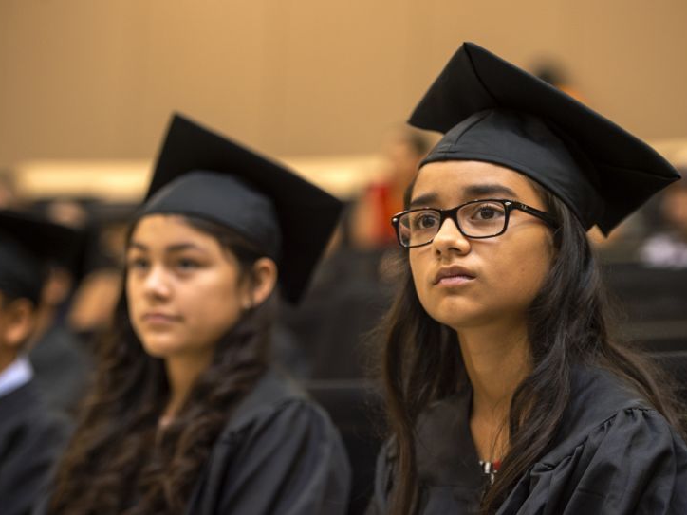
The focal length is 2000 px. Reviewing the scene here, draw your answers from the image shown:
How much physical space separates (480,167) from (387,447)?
29.3 inches

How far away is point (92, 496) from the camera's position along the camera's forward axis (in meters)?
4.98

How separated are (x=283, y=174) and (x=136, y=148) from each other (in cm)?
1356

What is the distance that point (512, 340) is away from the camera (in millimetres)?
3632

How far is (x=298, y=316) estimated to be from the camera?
30.2 ft

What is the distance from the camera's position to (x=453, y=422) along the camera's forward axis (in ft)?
12.5

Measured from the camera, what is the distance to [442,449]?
12.3 ft

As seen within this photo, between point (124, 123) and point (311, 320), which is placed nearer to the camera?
point (311, 320)

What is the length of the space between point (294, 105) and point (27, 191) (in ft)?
8.65

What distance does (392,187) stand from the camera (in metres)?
11.1

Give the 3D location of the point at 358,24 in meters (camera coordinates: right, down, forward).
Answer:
(0.13, -2.10, 18.00)

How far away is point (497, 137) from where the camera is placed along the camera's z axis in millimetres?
3577

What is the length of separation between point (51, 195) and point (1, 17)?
9.25ft

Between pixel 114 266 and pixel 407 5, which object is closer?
pixel 114 266

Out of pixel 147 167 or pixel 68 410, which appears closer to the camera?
pixel 68 410

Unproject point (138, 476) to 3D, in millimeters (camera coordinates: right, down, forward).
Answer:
(-513, 548, 5006)

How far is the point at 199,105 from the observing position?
18.2 meters

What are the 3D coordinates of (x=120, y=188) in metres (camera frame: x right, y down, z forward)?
(-1.92, -0.60, 17.23)

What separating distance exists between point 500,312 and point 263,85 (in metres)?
15.0

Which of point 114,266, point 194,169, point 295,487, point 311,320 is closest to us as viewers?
point 295,487

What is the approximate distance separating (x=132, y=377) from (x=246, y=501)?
3.62 ft

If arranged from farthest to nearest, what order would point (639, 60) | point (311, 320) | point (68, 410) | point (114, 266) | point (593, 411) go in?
point (639, 60)
point (114, 266)
point (311, 320)
point (68, 410)
point (593, 411)

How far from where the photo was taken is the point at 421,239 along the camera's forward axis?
3615 mm
